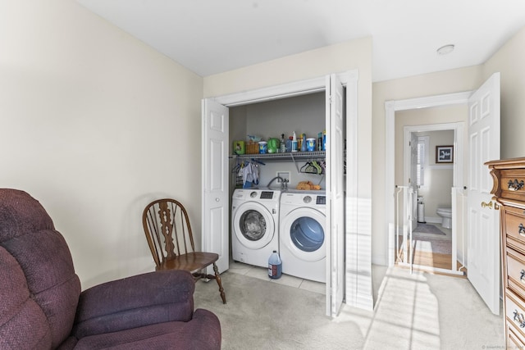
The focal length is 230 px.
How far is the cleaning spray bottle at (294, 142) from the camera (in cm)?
292.8
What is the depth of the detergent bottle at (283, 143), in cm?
304.1
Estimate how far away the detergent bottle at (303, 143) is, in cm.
284.2
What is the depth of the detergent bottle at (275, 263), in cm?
253.3
